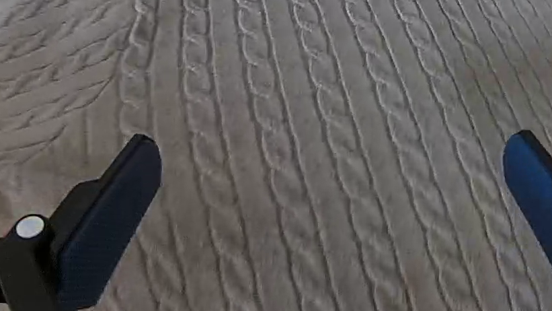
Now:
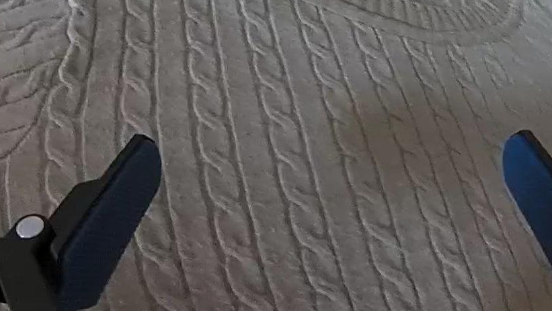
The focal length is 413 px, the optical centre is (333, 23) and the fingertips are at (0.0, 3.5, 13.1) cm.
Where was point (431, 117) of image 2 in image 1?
[458, 48]
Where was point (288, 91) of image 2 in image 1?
[324, 33]
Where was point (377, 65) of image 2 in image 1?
[405, 7]
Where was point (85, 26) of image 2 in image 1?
out of view
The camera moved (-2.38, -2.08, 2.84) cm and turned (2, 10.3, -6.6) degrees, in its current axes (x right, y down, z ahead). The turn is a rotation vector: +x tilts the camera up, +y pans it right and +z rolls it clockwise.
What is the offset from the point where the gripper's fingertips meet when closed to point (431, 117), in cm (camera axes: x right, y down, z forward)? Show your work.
In image 1: (458, 48)
Lens distortion: small
With the camera's turn undone = (458, 48) rotated by (-2, -10.3, 6.6) degrees = (376, 71)
Shift in x = 376 - 431 = -55 px
Pixels from centre = 376 - 333 = 43 px
Depth = (focal length * move right - pixels from centre * move ahead) / shift = (413 * (-2.38) - 43 * 2.84) / (-55) = (-982.94 - 122.12) / (-55) = -1105.06 / (-55) = 20.1 cm
Right of the camera: about 4.9 cm
Down from the camera: about 4.7 cm
Offset = (right, down, depth) - fingertips = (4.9, 4.7, 20.1) - (0.0, 3.5, 13.1) = (4.9, 1.2, 7.0) cm
Would the fingertips close on that exact spot? no
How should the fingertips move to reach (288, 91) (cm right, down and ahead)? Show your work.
In image 1: (324, 33)
Lens distortion: small
With the camera's turn undone = (324, 33) rotated by (-2, -10.3, 6.6) degrees = (247, 42)
Shift in y = 42 - 91 = -49 px
Pixels from centre = 42 - 23 = 19 px
Depth = (focal length * move down - pixels from centre * move ahead) / shift = (413 * (-2.08) - 19 * 2.84) / (-49) = (-859.04 - 53.96) / (-49) = -913 / (-49) = 18.6 cm
Right of the camera = (x - centre x) * depth / focal length = (288 - 333) * 18.6 / 413 = -2.0 cm
Down from the camera = (y - centre y) * depth / focal length = (91 - 23) * 18.6 / 413 = 3.1 cm
Offset = (right, down, depth) - fingertips = (-2.0, 3.1, 18.6) - (0.0, 3.5, 13.1) = (-2.0, -0.4, 5.5) cm
Would the fingertips close on that exact spot? no
